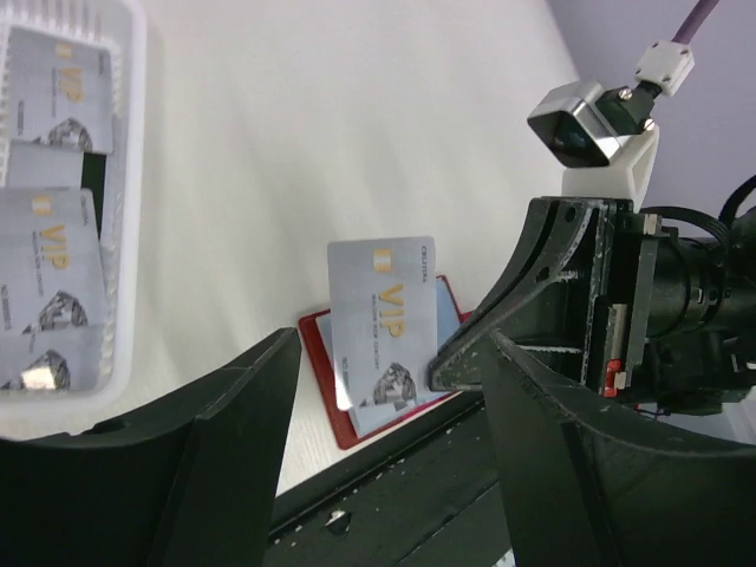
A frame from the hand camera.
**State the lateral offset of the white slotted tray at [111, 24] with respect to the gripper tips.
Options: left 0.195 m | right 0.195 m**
left 0.195 m

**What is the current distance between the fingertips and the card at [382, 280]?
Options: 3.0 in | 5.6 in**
3.0 in

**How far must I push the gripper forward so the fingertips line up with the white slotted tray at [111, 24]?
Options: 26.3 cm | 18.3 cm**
26.3 cm

